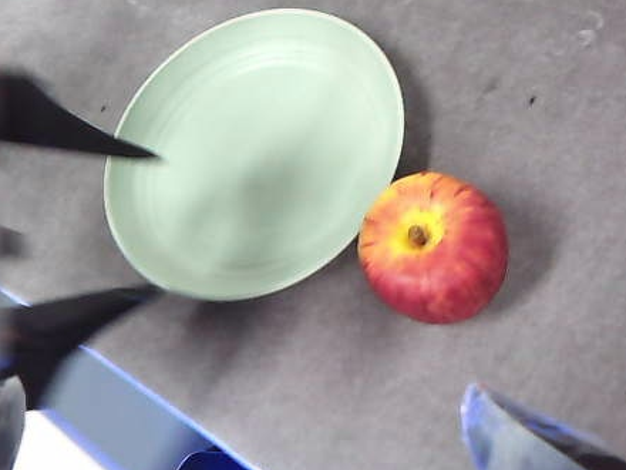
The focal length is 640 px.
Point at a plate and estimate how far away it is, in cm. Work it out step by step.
Pixel: (259, 154)
Edges: (165, 288), (339, 18)
Apparent span = √((339 - 165)² + (288 - 18)²) = 321 px
Actual span ≈ 20.0 cm
Distance = focal length × actual span / apparent span = 640 × 20.0 / 321 = 39.9 cm
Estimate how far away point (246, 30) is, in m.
0.439
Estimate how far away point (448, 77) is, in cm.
38.9
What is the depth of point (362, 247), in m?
0.311
